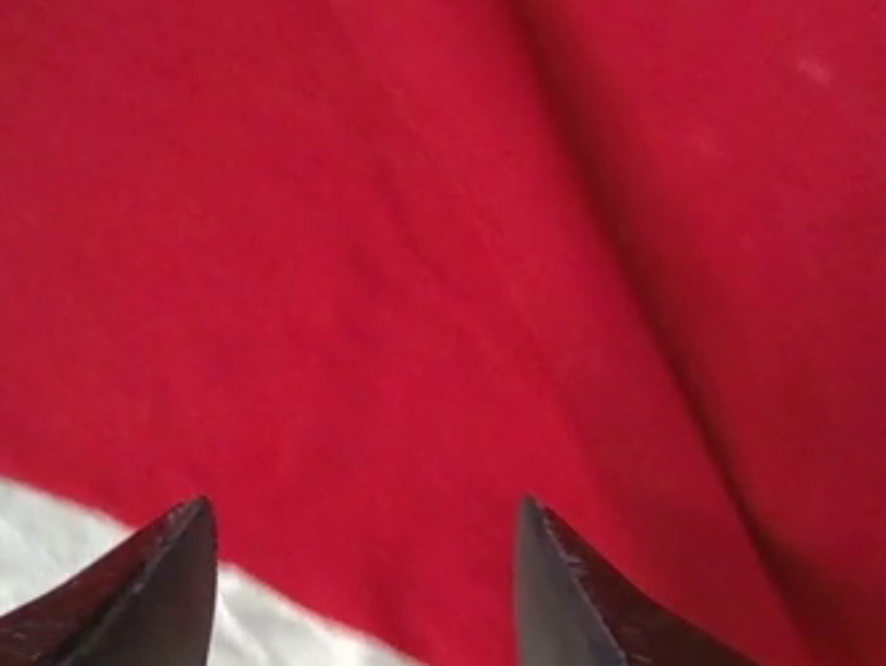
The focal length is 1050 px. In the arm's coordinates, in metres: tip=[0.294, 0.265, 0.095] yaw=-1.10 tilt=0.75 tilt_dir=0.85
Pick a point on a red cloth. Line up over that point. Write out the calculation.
Red cloth: at (704, 157)
Spot straight below the gripper: (501, 419)
Gap right in the image ≈ 0.039 m
Gap up in the image ≈ 0.054 m
Image right, in the arm's axes = (cos(yaw), sin(yaw)) = (cos(-1.10), sin(-1.10)) = (0.454, -0.891)
Image up, in the arm's axes = (-sin(yaw), cos(yaw)) = (0.891, 0.454)
Move = gap right × image right + gap up × image up = 0.039 × (0.454, -0.891) + 0.054 × (0.891, 0.454) = (0.066, -0.010) m
New position = tip + move = (0.294, 0.265) + (0.066, -0.010) = (0.360, 0.255) m
Distance to move = √(0.066² + (-0.010)²) = 0.067 m
Lined up before moving (within 0.02 m)? 0.067 ≥ 0.02, so no
